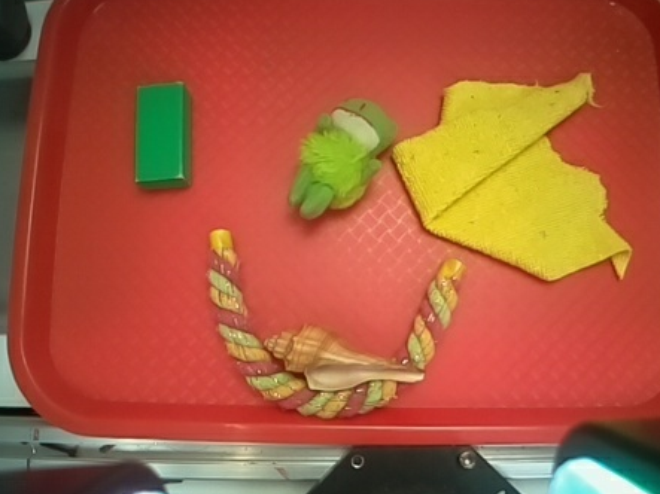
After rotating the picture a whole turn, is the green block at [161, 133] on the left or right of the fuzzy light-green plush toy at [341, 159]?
left
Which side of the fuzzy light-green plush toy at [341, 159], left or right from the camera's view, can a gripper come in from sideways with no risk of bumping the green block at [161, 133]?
right
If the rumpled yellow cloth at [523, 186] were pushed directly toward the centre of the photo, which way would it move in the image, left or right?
left
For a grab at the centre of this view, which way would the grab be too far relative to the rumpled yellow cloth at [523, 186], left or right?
left
